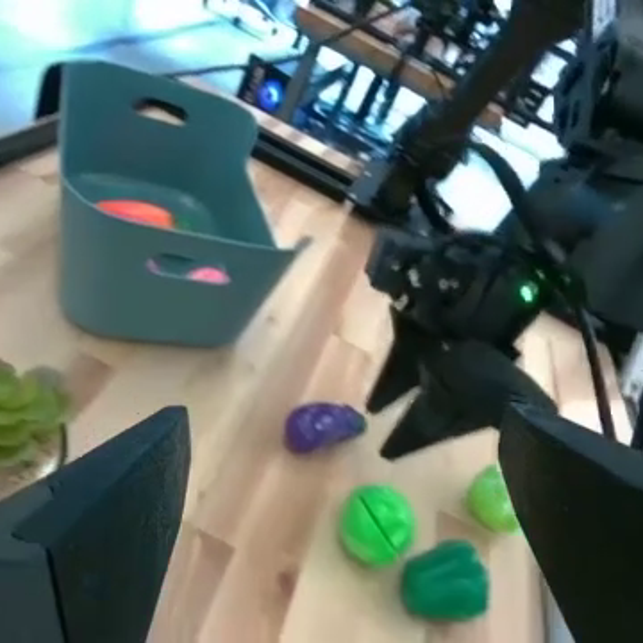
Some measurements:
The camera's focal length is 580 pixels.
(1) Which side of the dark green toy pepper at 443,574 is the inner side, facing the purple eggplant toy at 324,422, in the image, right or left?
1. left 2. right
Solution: 1. left
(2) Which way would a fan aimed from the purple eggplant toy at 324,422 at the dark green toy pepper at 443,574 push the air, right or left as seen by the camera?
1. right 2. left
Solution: 1. right
